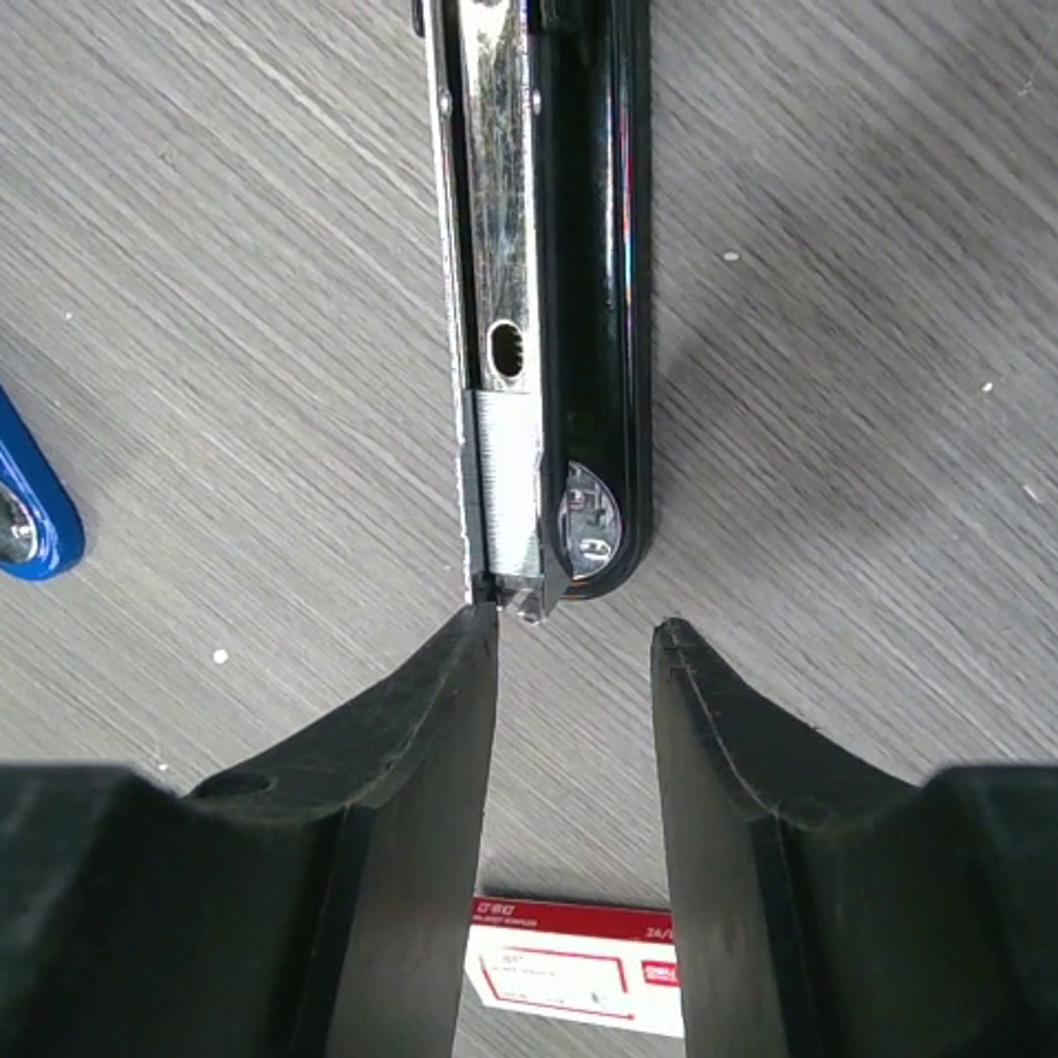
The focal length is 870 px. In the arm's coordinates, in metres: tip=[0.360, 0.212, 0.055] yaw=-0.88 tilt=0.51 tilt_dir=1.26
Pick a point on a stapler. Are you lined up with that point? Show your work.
Stapler: at (536, 82)
Spot straight below the gripper: (615, 556)
Offset right in the picture: about -0.007 m
Offset up in the picture: about 0.085 m
Picture right, in the arm's axes = (cos(yaw), sin(yaw)) = (cos(-0.88), sin(-0.88)) = (0.637, -0.771)
Picture up, in the arm's axes = (-sin(yaw), cos(yaw)) = (0.771, 0.637)
Move = offset right * picture right + offset up * picture up = -0.007 * (0.637, -0.771) + 0.085 * (0.771, 0.637) = (0.061, 0.060) m
New position = tip + move = (0.360, 0.212) + (0.061, 0.060) = (0.421, 0.272) m
Length of the move = sqrt(0.061^2 + 0.060^2) = 0.086 m
Lined up (within 0.02 m)? 0.086 >= 0.02, so no
